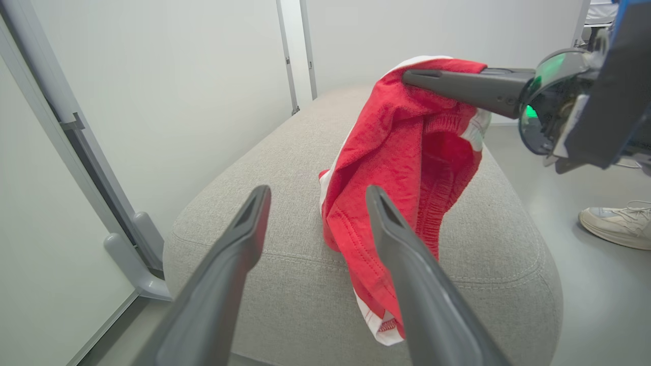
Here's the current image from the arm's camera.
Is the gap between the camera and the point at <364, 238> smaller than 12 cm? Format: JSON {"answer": false}
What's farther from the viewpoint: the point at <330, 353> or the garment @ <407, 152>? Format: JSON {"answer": "point at <330, 353>"}
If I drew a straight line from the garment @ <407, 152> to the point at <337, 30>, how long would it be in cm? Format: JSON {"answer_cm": 129.5}
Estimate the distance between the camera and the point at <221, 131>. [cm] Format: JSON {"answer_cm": 89.4}
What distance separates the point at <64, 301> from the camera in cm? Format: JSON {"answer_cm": 45.3}
